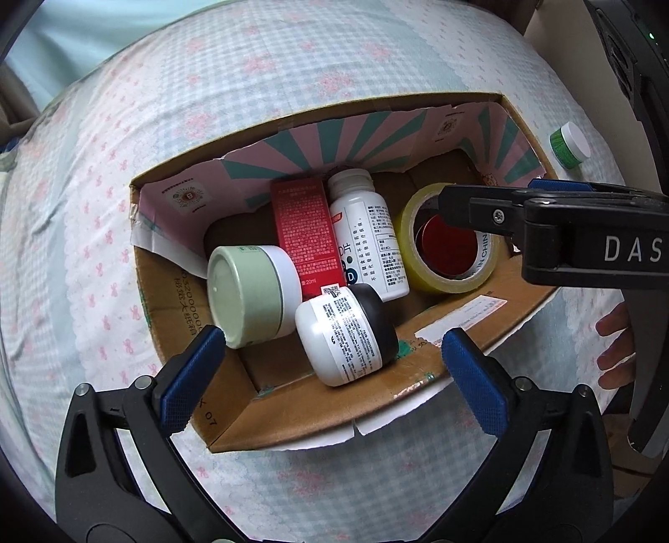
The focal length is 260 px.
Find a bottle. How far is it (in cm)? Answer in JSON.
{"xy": [368, 234], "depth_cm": 18.3}
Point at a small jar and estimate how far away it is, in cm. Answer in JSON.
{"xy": [345, 336], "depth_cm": 12.6}
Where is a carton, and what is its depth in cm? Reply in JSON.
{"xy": [303, 230], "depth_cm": 18.5}
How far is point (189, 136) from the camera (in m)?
0.24
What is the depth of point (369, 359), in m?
0.13
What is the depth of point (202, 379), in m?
0.09
